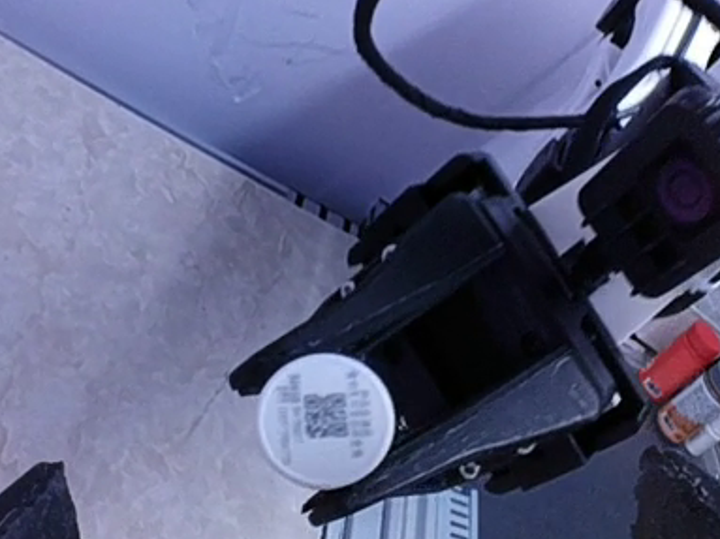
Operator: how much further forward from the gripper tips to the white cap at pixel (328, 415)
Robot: 23 mm
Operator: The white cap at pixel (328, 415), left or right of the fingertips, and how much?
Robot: 5 mm left
